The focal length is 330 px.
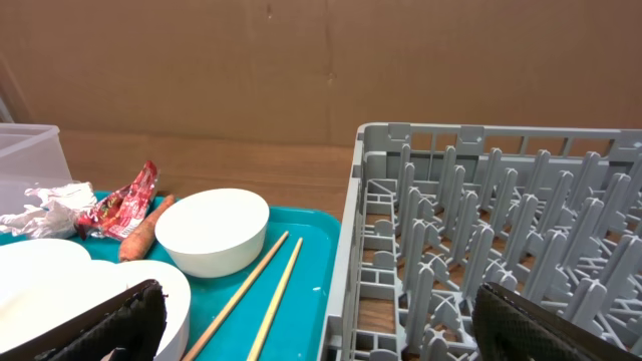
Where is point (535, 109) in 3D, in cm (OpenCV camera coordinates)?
(35.8, -11.4, 53.2)

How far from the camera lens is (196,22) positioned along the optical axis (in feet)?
1.919

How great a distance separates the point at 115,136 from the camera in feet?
2.383

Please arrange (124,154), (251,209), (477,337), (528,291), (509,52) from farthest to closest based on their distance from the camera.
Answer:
(124,154) > (509,52) > (251,209) > (528,291) > (477,337)

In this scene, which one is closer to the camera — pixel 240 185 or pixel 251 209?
pixel 251 209

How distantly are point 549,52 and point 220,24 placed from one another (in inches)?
21.24

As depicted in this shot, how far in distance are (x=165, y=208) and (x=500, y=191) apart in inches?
16.10

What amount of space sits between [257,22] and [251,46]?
0.042m

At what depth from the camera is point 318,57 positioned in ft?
1.858

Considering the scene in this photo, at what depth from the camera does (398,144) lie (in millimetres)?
451

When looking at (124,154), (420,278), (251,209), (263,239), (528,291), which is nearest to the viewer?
(420,278)

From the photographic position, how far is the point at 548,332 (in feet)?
0.215

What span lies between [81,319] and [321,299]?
261 mm

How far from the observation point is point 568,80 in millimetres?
503

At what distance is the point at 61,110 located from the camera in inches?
30.27

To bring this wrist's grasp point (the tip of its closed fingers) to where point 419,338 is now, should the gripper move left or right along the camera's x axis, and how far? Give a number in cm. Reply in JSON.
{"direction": "right", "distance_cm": 7.8}

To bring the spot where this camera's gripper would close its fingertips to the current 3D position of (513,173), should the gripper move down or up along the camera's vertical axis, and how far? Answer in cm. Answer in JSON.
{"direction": "up", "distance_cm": 4.0}

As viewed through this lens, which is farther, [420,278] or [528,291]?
[528,291]

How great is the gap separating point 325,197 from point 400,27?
29.7 cm

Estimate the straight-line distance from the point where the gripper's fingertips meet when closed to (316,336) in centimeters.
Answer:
20.5

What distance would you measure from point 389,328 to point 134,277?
0.230 metres

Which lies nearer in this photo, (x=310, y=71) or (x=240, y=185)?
(x=240, y=185)

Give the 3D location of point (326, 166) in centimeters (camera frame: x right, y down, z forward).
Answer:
(1.4, -2.1, 56.1)

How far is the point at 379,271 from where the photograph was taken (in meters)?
0.316

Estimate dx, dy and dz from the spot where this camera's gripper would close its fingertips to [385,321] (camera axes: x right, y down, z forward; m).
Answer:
(0.060, 0.092, 0.193)

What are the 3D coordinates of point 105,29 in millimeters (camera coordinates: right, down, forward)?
(-420, -296, 637)

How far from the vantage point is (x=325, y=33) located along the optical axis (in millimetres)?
545
